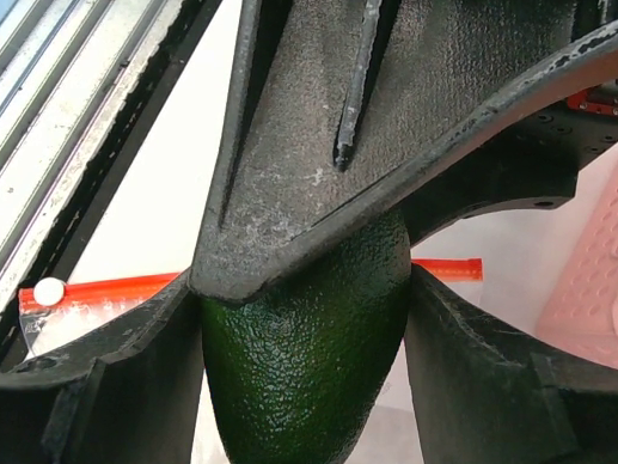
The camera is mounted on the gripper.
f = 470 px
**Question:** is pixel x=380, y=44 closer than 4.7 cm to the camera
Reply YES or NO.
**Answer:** NO

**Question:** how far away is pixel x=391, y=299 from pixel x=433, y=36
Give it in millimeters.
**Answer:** 63 mm

